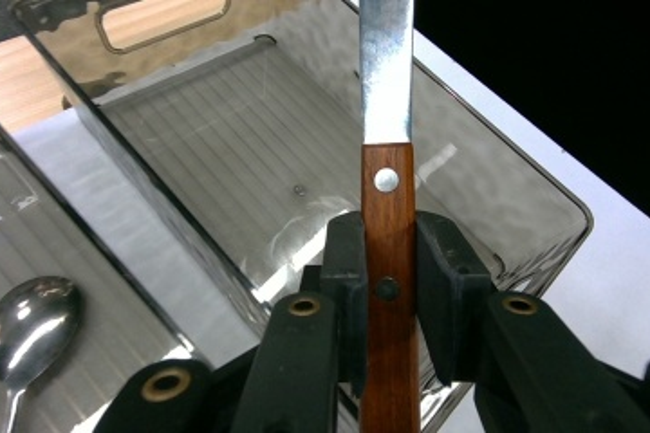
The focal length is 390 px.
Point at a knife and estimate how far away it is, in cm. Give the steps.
Location: (387, 177)
Edges: (362, 216), (414, 216)
Span in pixels = 414 - 362 = 52 px
Physical span ≈ 1.2 cm
Distance = focal length × physical span / span in pixels = 390 × 1.2 / 52 = 9.0 cm
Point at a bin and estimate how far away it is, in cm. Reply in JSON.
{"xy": [244, 136], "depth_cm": 26.6}
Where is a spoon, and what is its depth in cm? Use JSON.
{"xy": [29, 329], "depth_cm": 18.2}
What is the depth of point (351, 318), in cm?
7.1
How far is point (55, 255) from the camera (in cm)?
20.5
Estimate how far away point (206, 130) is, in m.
0.261
